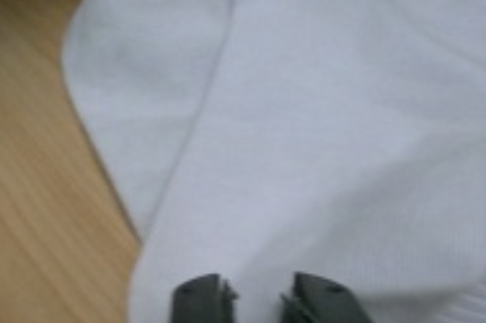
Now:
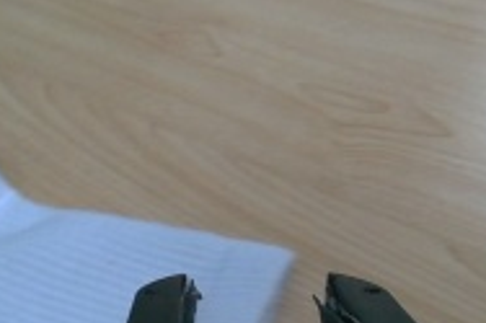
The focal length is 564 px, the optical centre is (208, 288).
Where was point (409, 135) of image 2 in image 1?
out of view
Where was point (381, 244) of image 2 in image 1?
out of view
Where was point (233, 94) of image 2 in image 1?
out of view
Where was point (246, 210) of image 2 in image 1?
out of view
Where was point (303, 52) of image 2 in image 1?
out of view
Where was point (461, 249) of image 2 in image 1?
out of view
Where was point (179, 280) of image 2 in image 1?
on the gripper
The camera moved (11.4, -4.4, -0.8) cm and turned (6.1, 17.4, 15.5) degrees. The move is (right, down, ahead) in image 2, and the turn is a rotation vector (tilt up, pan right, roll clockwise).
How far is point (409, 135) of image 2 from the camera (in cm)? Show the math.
Same point in image 1: out of view, so can't triangulate
Estimated depth ≈ 20.9 cm
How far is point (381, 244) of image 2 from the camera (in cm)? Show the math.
Same point in image 1: out of view, so can't triangulate
Estimated depth ≈ 18.5 cm
